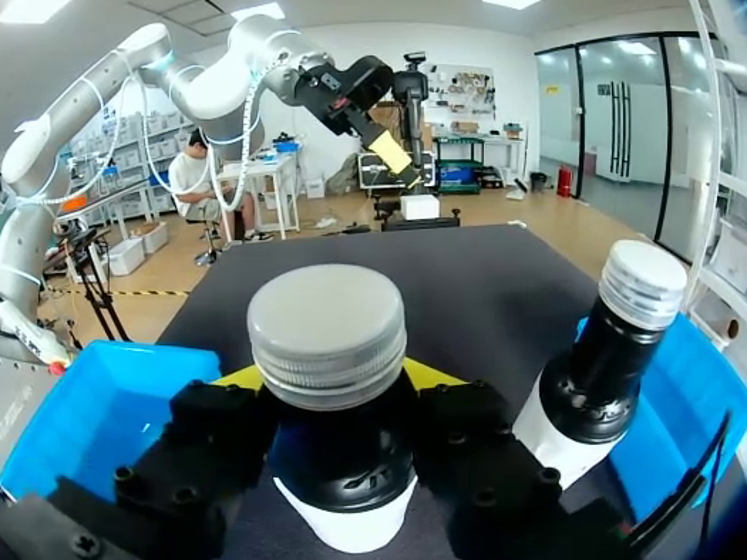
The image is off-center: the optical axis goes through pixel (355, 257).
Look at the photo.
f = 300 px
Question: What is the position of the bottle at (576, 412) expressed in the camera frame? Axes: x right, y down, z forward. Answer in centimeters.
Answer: (9.9, 6.9, 8.9)

